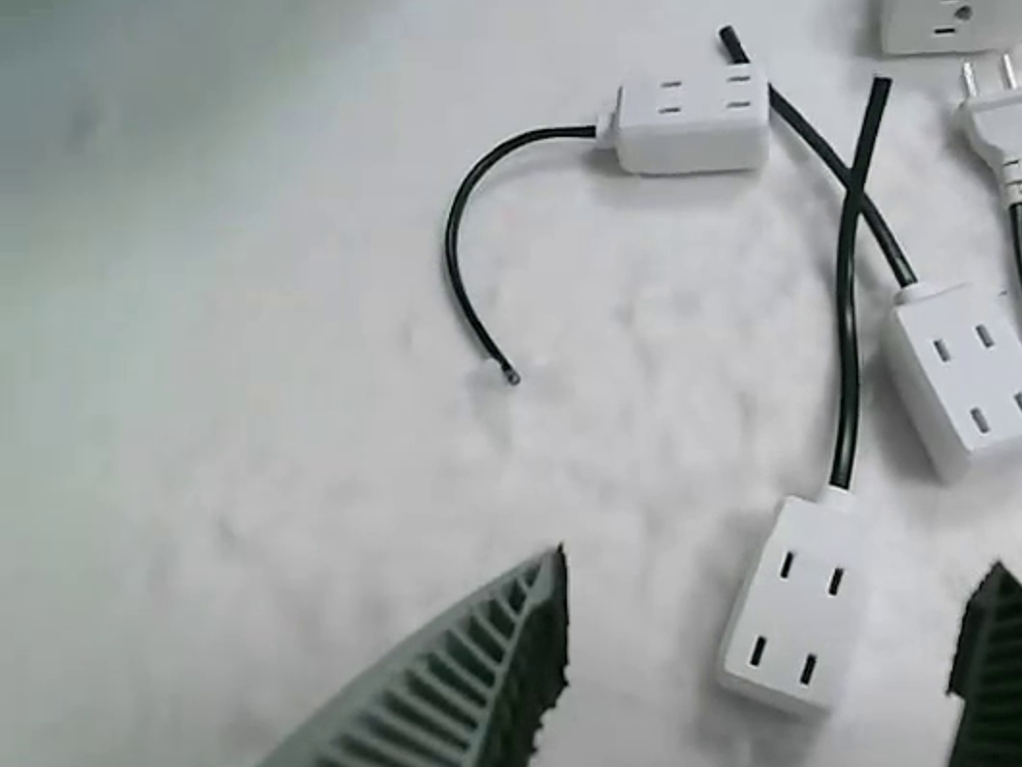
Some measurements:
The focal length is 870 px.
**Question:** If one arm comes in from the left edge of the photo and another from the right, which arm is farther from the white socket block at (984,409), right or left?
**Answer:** left

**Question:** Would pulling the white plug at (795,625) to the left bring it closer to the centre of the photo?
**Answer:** yes

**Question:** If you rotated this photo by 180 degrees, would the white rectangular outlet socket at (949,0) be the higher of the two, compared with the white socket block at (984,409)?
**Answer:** no

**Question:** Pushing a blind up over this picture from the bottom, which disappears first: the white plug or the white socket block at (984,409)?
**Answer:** the white plug

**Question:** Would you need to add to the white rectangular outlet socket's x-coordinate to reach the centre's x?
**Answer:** no

